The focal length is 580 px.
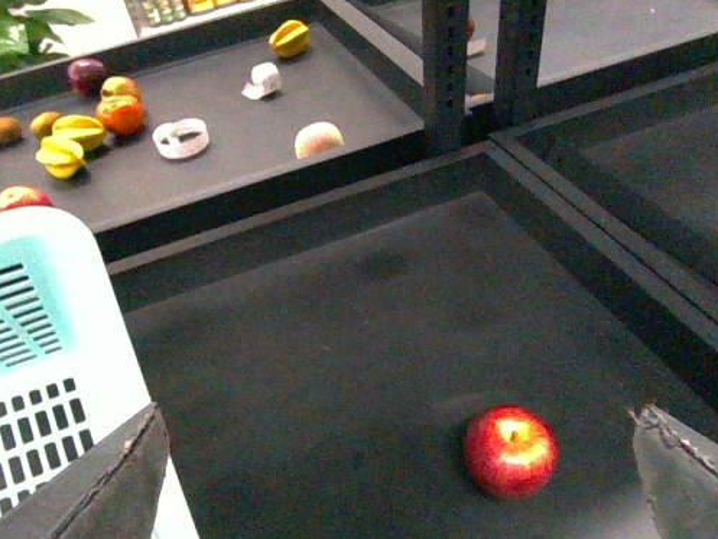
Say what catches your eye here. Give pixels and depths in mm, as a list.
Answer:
- red apple (510, 451): 497 mm
- basket (2, 348): 391 mm

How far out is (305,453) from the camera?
1.905 feet

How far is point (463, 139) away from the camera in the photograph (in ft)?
2.840

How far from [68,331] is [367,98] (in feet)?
2.659

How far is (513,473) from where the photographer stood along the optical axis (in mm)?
492

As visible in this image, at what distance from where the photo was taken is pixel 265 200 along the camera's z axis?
83.5 centimetres

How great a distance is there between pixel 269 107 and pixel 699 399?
0.852 metres

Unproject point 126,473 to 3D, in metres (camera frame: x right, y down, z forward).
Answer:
(-0.033, 0.029, 0.080)

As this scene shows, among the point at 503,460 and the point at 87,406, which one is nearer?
the point at 87,406

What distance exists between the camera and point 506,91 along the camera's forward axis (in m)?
0.865

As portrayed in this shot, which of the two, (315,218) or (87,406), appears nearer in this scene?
(87,406)

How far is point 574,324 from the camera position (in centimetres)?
67.2

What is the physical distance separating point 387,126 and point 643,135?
40.9 cm

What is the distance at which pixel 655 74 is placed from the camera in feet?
3.295

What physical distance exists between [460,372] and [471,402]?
4.1cm

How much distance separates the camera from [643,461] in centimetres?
9.6

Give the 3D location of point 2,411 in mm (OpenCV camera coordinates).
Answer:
(-270, 107, 418)

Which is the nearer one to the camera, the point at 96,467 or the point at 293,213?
the point at 96,467
